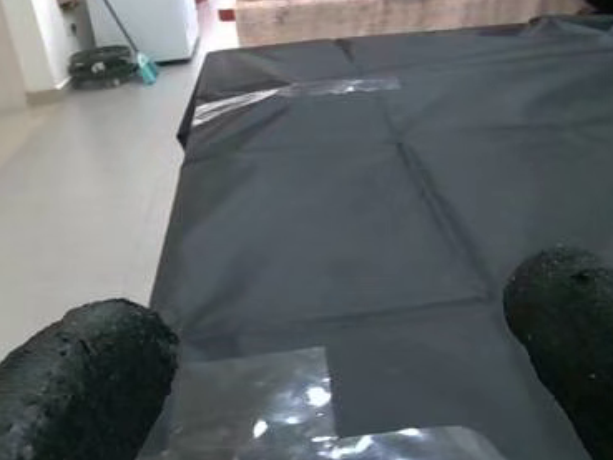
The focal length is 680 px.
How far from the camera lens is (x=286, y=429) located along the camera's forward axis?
22.1 centimetres

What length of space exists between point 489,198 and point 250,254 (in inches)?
5.21

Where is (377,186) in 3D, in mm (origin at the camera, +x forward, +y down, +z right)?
(383, -24, 41)

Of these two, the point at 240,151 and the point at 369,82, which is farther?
the point at 369,82

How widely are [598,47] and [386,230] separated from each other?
411 millimetres

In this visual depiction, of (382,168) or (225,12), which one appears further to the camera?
(225,12)

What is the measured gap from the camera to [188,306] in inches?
11.54

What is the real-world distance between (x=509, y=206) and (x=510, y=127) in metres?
0.125

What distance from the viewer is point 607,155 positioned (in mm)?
403

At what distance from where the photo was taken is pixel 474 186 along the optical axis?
37.6 centimetres

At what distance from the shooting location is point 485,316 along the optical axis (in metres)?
0.266

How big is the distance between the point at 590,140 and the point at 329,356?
265 mm

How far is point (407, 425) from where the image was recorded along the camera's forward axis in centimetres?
21.8

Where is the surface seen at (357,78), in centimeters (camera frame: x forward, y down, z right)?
(58.8, -13.0, 4.5)

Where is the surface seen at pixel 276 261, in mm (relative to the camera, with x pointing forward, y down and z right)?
(320, 15, -14)

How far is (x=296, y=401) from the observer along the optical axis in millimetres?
233

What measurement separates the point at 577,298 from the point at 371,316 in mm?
191

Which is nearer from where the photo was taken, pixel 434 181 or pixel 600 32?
pixel 434 181

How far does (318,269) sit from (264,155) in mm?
150

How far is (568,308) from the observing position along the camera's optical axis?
0.086 meters

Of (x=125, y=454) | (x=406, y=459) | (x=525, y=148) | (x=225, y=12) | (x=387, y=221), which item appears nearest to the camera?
(x=125, y=454)

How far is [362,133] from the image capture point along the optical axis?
46.4 centimetres

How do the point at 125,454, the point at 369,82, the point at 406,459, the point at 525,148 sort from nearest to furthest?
the point at 125,454 → the point at 406,459 → the point at 525,148 → the point at 369,82
